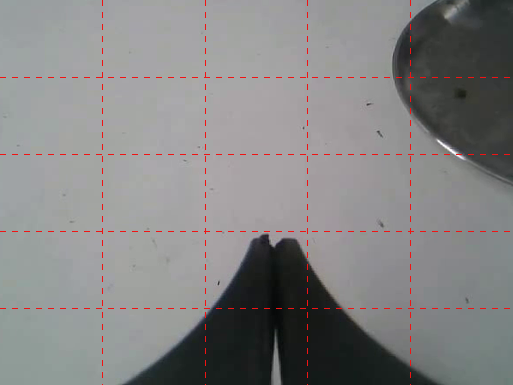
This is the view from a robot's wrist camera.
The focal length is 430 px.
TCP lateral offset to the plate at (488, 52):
16.7 cm to the right.
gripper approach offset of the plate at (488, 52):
23.8 cm.
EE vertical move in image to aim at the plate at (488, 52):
Up.
